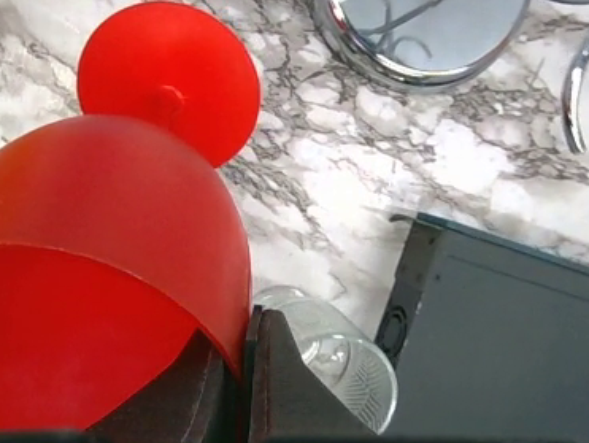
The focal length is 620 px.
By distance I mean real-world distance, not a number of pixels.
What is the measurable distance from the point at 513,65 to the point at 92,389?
0.36 m

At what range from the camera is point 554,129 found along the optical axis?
43.3cm

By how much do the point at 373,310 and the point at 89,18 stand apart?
25.3 cm

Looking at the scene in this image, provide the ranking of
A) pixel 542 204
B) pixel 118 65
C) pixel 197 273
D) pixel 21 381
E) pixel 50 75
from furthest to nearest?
pixel 542 204
pixel 50 75
pixel 118 65
pixel 21 381
pixel 197 273

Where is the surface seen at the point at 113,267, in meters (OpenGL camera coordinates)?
(-0.029, -0.007, -0.099)

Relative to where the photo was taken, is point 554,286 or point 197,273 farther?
point 554,286

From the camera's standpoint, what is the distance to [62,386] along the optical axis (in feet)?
0.51

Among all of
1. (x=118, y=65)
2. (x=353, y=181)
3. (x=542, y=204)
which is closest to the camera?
(x=118, y=65)

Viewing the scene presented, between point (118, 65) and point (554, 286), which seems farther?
point (554, 286)

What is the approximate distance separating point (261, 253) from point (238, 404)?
1.015 feet

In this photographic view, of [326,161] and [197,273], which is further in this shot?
[326,161]

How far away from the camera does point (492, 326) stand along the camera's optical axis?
15.46 inches

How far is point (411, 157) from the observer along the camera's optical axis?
41.1 centimetres

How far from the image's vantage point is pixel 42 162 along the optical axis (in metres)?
0.12

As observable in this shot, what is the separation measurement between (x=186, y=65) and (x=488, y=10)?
231mm

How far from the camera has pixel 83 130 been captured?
0.14 m

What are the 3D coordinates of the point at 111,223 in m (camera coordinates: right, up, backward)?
(-0.032, 0.000, -0.109)

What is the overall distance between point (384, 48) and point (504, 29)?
0.259 ft

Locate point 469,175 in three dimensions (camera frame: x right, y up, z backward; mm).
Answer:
(117, 31, -422)

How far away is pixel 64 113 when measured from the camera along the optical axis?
357mm

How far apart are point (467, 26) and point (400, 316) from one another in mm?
184

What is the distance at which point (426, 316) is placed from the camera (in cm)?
38.1

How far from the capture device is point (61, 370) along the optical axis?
0.16m
